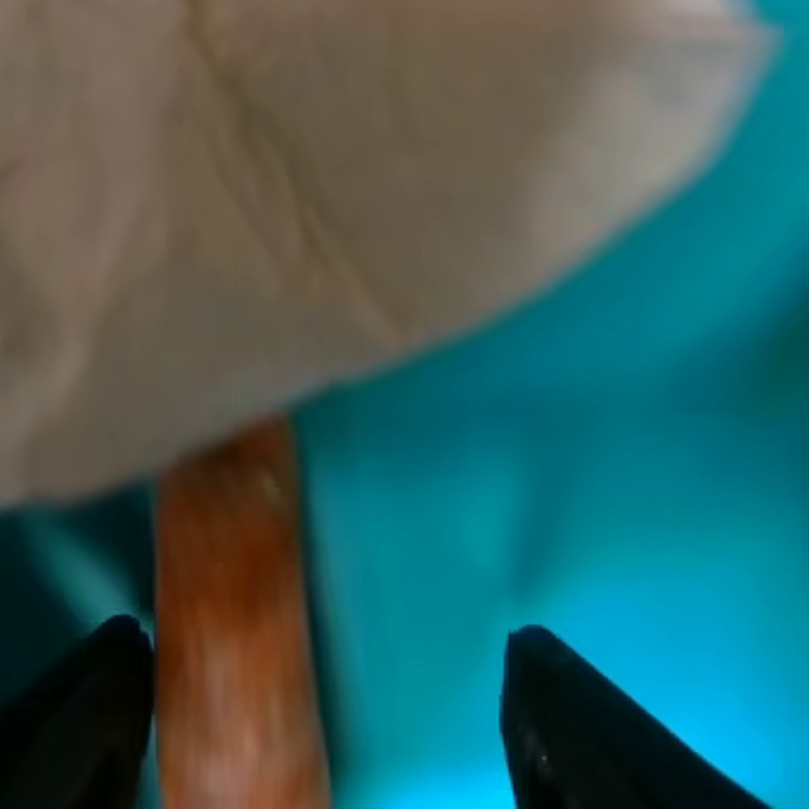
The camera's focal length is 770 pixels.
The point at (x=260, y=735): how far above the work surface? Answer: about 16 millimeters
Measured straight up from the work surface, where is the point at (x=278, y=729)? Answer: about 15 millimeters
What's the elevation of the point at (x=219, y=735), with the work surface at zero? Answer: about 17 millimeters
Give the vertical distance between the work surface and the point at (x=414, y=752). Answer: about 0 millimeters
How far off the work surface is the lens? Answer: about 81 millimeters
